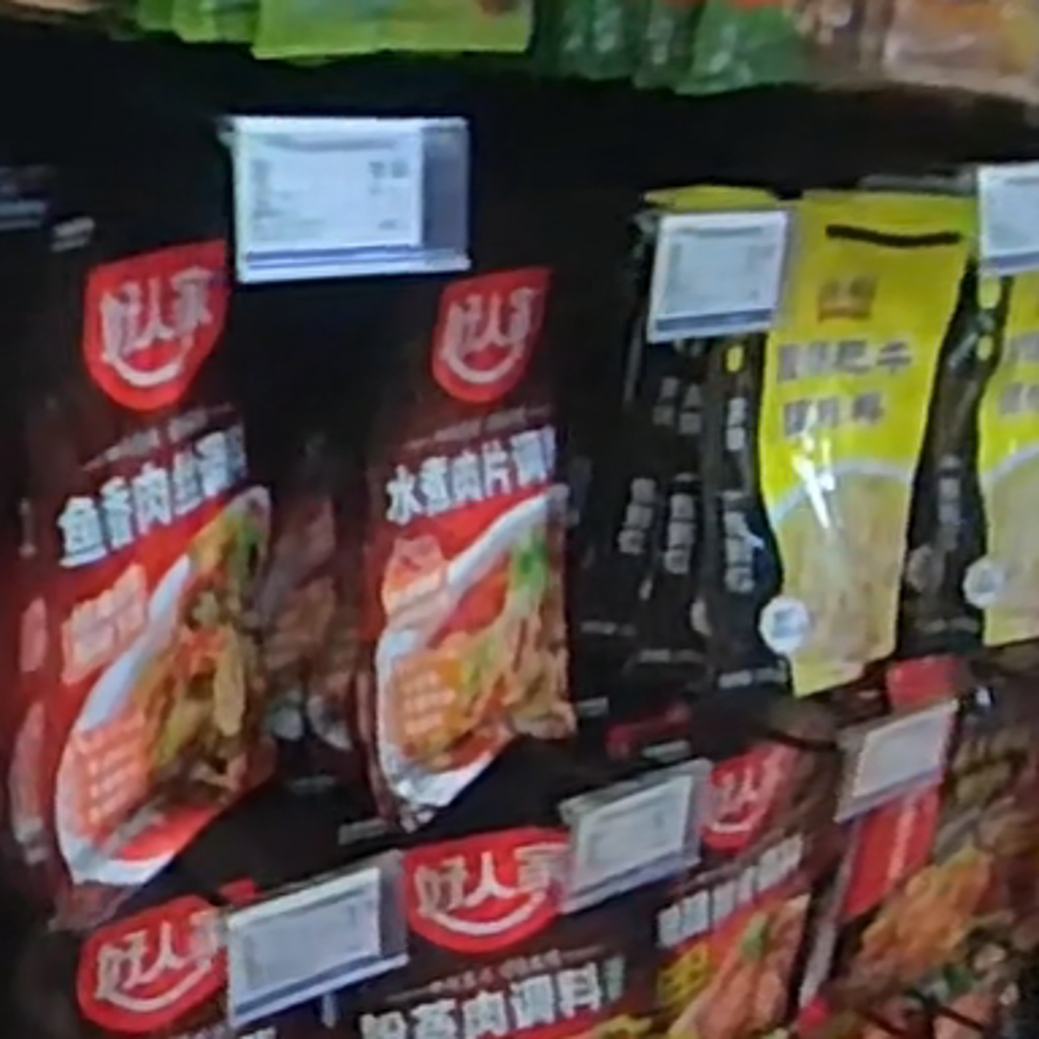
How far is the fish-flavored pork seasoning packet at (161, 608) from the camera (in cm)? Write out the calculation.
Edges: (156, 247), (147, 886)
Actual span ≈ 22.8 cm
Span in pixels = √((156 - 147)² + (886 - 247)²) = 639 px
Focal length ≈ 1710 px
Depth = focal length · actual span / span in pixels = 1710 · 22.8 / 639 = 61.0 cm
